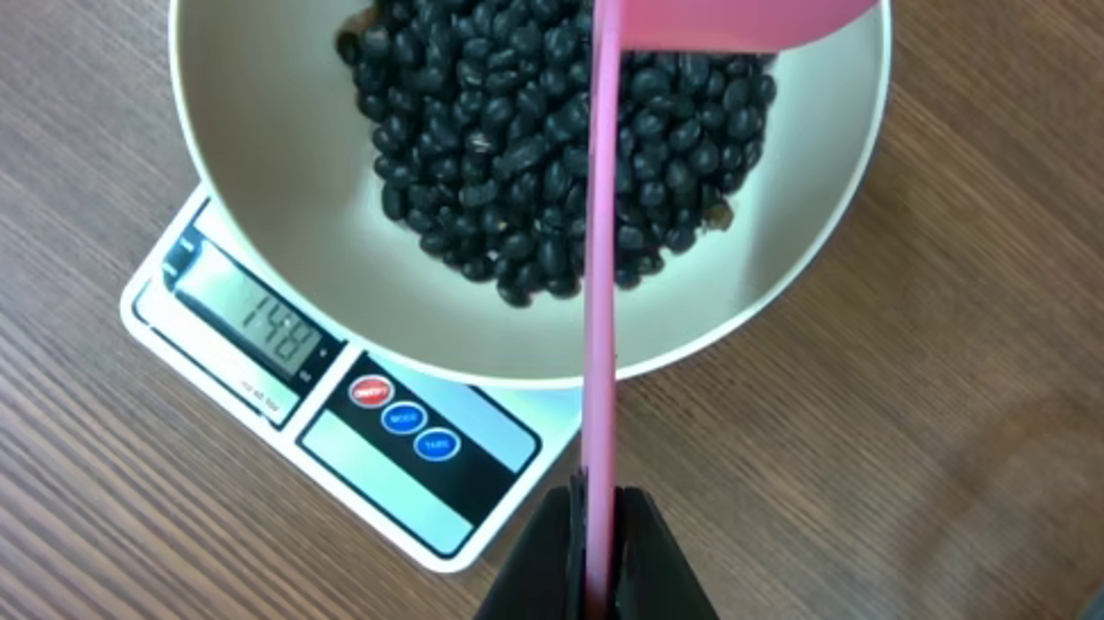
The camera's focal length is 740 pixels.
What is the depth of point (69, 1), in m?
0.271
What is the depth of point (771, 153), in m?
0.217
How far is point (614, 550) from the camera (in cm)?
7.8
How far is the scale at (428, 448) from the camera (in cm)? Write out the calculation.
Real span ~ 15.1 cm
Opposite edges: (169, 228), (525, 495)
Span in the image = sqrt((525 - 169)**2 + (495 - 228)**2) = 445 px
Depth = focal length * real span / span in the image = 740 * 15.1 / 445 = 25.1 cm
